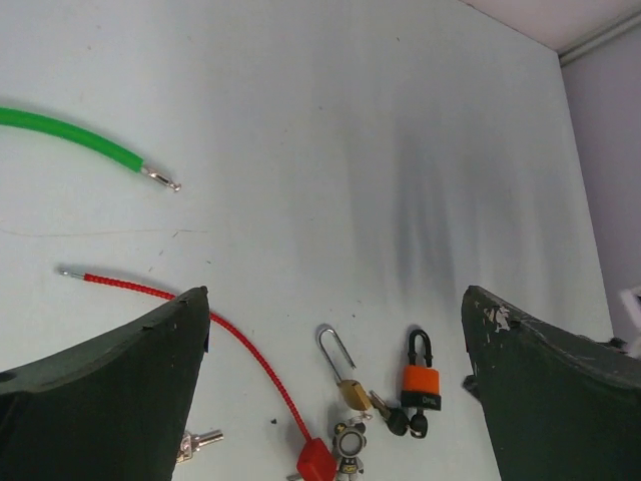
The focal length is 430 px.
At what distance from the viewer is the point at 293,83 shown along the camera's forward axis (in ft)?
1.499

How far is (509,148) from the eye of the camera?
66.1 cm

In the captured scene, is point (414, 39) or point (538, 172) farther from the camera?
point (538, 172)

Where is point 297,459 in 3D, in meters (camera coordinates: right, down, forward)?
(-0.020, 0.192, 0.378)

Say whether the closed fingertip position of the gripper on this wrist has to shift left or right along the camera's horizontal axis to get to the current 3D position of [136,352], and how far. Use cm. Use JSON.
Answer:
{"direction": "left", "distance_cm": 4.5}

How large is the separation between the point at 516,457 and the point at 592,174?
0.878 m

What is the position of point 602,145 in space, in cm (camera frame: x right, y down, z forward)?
(54.4, -18.3, 80.2)

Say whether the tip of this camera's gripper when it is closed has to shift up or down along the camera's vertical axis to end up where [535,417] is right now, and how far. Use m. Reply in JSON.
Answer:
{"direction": "down", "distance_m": 0.019}

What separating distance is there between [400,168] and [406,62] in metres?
0.157

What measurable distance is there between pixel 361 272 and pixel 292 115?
178 millimetres

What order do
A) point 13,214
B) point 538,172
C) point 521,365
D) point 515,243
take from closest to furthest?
1. point 521,365
2. point 13,214
3. point 515,243
4. point 538,172

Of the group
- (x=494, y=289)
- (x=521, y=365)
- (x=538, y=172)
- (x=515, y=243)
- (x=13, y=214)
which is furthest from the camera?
(x=538, y=172)

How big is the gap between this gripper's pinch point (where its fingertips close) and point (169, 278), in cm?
23.8

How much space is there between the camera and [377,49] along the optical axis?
0.538m

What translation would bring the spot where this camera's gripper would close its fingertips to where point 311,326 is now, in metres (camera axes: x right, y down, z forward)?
(-0.013, 0.062, 0.262)

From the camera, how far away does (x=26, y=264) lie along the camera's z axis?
302 mm

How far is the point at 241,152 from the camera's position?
1.341 feet

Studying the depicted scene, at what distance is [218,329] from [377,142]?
281 millimetres

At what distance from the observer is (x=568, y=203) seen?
0.731 meters

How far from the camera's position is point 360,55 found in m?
0.519

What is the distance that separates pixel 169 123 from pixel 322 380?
10.58 inches

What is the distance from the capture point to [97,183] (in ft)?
1.104

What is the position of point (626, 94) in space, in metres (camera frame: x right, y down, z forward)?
(0.569, -0.271, 0.771)

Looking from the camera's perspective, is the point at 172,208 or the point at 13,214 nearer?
the point at 13,214

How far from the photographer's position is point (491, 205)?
0.605 meters

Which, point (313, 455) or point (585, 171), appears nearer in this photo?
point (313, 455)

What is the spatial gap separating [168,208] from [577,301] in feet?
2.125
